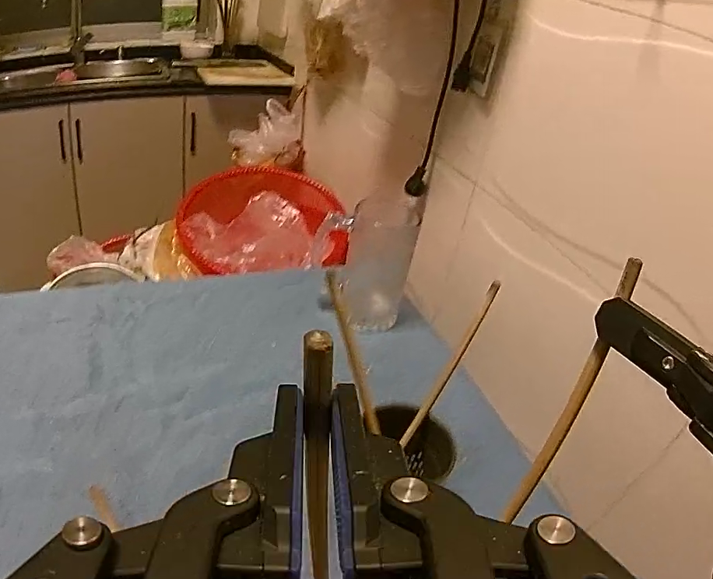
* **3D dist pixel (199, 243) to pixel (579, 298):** 607 mm.
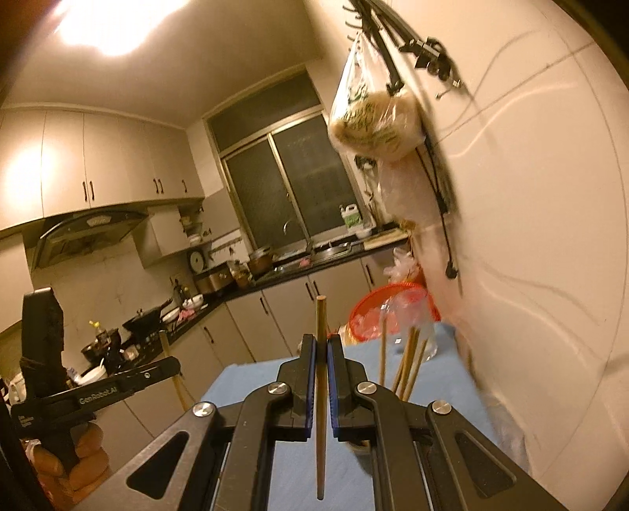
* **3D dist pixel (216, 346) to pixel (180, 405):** 540 mm.
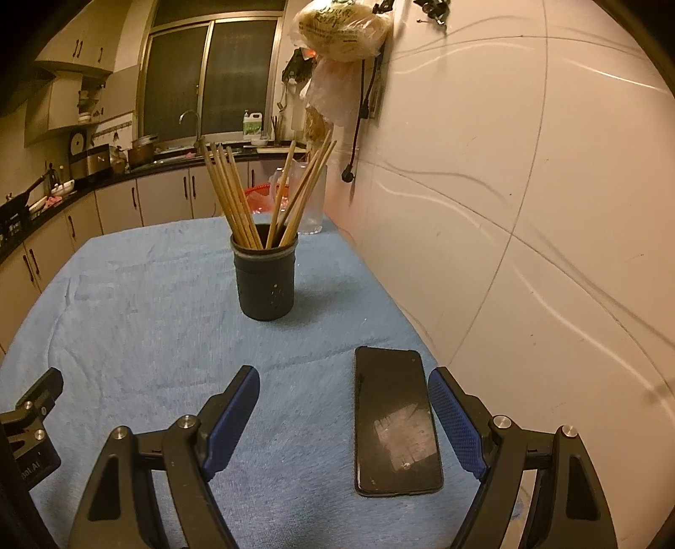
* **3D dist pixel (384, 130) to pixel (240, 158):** 1061 mm.
